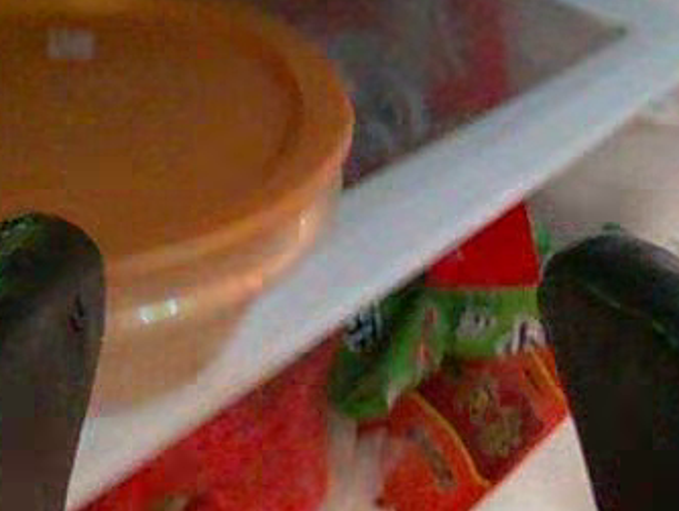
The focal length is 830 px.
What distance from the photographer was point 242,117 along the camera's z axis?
18.2cm

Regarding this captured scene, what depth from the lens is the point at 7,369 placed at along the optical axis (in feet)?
0.222

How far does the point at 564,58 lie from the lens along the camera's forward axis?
38.7 cm

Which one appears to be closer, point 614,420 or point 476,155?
point 614,420

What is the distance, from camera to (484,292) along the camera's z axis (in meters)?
0.387

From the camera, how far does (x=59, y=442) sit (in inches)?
3.33

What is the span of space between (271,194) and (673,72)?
27.1 centimetres

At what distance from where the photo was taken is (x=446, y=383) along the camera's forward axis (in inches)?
16.75

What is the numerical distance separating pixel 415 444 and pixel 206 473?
5.05 inches

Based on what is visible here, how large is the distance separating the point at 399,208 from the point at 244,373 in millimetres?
86

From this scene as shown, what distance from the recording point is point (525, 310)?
0.389 metres

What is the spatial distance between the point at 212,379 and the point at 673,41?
0.963ft

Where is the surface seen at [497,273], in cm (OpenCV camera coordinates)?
(6.6, 0.8, 36.3)

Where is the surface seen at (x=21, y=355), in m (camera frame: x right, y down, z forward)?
(-0.028, 0.009, 0.071)

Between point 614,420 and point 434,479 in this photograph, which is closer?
point 614,420

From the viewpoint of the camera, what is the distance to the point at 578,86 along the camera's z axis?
1.114 ft

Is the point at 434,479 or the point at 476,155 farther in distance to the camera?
the point at 434,479
